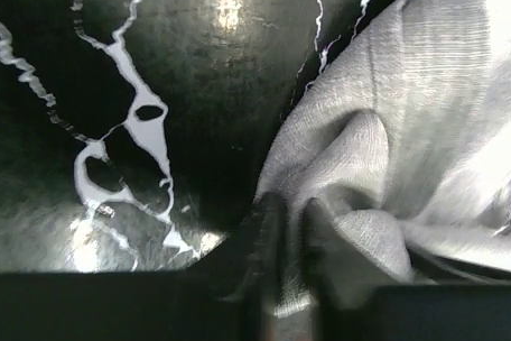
To center on the creased cloth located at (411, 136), the arm must translate right.
The distance from the camera to the creased cloth is 0.180 meters.
